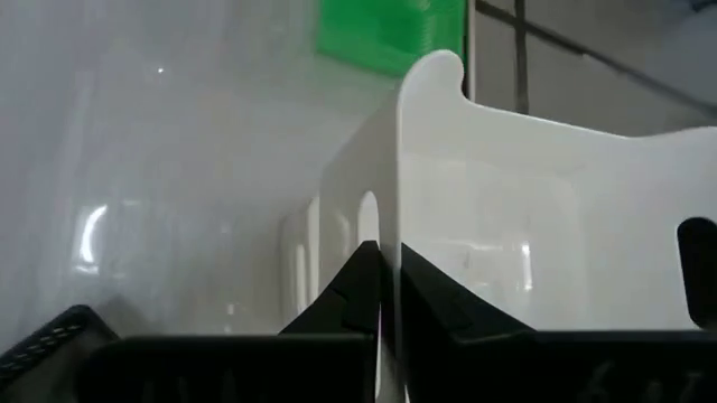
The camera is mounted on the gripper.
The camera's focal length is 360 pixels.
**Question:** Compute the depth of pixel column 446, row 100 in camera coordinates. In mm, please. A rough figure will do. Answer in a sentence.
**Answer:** From the viewpoint of this photo, pixel column 446, row 100 is 170 mm away.

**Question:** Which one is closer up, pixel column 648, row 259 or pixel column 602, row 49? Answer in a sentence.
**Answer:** When pixel column 648, row 259 and pixel column 602, row 49 are compared by distance to the camera, the closer is pixel column 648, row 259.

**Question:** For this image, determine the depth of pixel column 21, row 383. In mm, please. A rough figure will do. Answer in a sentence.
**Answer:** Pixel column 21, row 383 has a depth from the camera of 224 mm.

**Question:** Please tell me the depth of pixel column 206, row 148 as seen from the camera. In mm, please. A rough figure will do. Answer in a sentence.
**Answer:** In camera coordinates, pixel column 206, row 148 has a depth of 310 mm.

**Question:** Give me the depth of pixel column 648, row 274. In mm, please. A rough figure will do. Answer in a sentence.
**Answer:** Relative to the camera, pixel column 648, row 274 sits at a depth of 215 mm.

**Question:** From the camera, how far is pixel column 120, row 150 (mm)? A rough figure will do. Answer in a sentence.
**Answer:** Pixel column 120, row 150 is at a depth of 282 mm.

